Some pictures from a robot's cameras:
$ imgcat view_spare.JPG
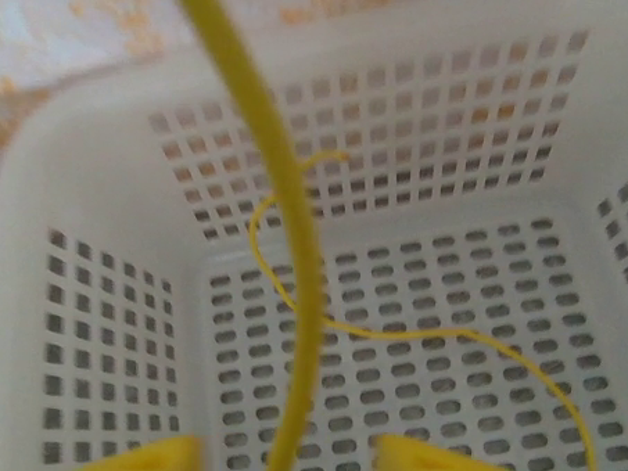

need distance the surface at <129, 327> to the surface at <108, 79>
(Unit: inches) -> 3.7
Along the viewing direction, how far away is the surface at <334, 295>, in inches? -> 10.1
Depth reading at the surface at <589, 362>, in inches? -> 9.4
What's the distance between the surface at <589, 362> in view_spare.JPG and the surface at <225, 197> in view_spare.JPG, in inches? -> 6.9
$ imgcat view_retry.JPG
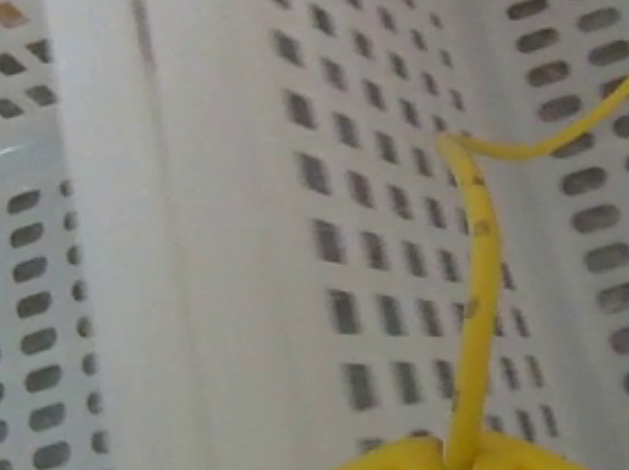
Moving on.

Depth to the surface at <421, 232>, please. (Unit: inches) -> 6.1
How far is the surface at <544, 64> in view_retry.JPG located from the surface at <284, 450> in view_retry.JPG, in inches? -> 5.2
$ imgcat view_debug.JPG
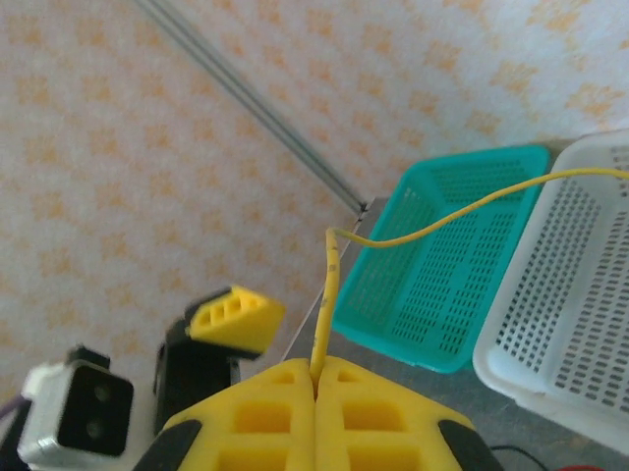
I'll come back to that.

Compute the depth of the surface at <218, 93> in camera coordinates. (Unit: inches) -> 31.3
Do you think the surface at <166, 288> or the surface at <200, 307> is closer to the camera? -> surface at <200, 307>
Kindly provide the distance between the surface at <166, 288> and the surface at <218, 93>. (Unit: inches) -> 16.3
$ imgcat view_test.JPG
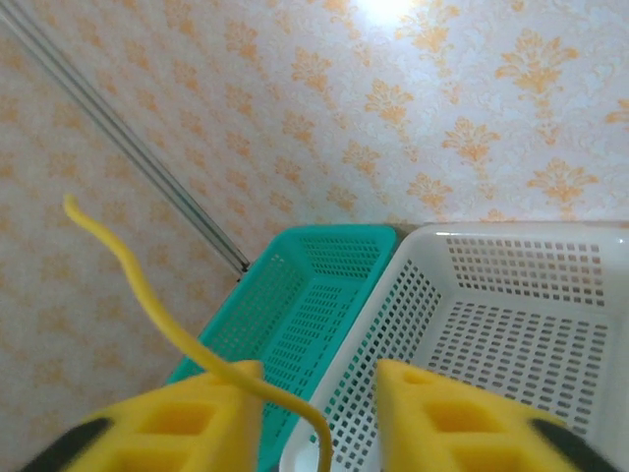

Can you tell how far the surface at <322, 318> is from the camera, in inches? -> 25.1
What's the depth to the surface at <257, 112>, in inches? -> 20.8
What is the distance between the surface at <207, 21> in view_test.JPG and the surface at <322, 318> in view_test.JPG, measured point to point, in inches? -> 17.9
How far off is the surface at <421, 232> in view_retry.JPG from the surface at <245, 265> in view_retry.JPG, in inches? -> 1.9
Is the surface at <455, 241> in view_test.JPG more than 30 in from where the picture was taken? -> no
